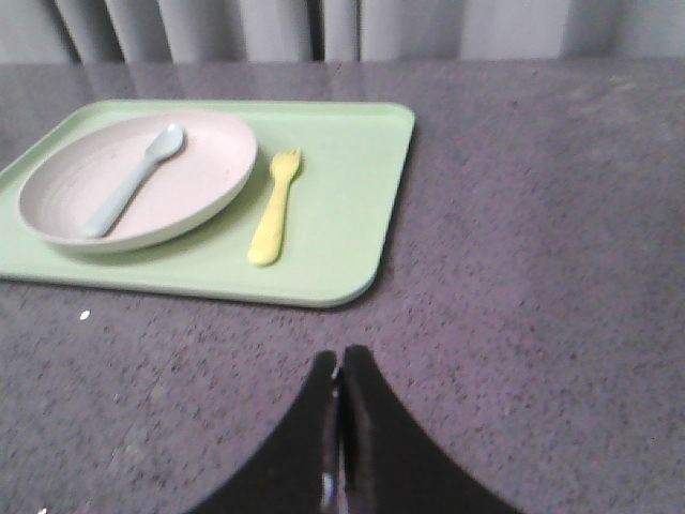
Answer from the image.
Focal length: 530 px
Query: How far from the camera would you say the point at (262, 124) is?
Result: 0.547 m.
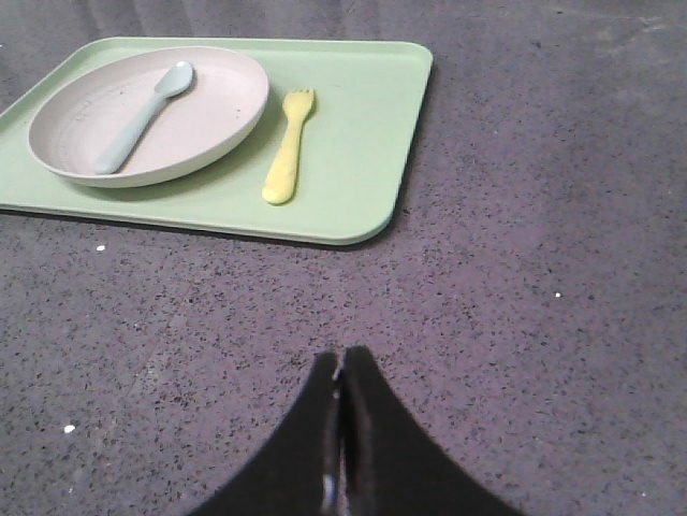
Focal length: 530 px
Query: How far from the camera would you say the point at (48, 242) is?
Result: 0.373 m.
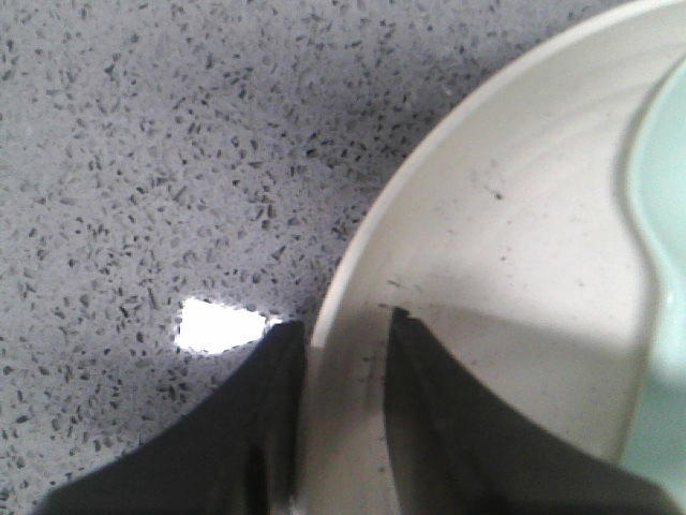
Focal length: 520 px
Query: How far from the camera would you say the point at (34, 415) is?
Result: 0.137 m.
